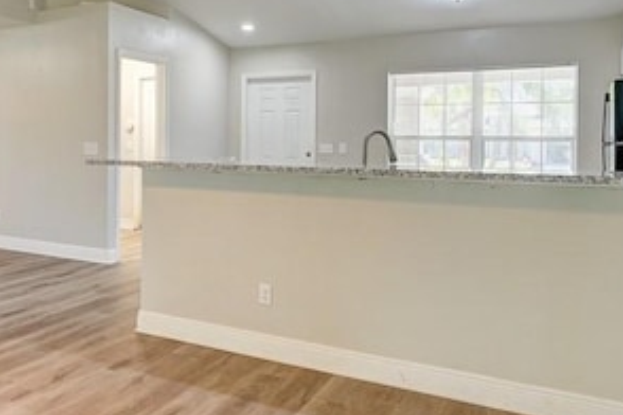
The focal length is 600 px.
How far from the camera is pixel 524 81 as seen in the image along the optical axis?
679cm

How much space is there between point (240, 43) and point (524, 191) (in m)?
5.28

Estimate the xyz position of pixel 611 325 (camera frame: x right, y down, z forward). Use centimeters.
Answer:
(117, 45, 285)

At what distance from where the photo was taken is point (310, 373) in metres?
3.24

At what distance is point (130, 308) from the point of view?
13.6 ft

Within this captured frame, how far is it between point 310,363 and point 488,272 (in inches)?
39.4

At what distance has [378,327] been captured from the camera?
10.4 feet

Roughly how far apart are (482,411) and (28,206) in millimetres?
4551

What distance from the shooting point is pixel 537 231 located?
290 centimetres

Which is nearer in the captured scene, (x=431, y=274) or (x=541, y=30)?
(x=431, y=274)

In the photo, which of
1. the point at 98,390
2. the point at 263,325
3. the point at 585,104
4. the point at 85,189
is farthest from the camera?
the point at 585,104

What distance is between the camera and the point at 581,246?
2.85 m

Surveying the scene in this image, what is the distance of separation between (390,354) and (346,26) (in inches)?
177

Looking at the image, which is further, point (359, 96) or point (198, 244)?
point (359, 96)

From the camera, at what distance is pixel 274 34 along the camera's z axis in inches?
277

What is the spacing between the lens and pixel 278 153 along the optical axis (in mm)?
7678

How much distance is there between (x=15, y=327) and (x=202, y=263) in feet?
4.24

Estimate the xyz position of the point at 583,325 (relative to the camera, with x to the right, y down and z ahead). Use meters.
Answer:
(1.08, 0.46, 2.89)

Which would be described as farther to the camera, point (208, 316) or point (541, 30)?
point (541, 30)

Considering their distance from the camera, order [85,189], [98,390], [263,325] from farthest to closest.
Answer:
[85,189], [263,325], [98,390]

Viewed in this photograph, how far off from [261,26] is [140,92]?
1.86 metres

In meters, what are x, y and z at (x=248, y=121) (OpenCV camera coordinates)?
(-0.85, -1.14, 7.77)

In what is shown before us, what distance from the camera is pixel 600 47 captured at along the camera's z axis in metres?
6.47
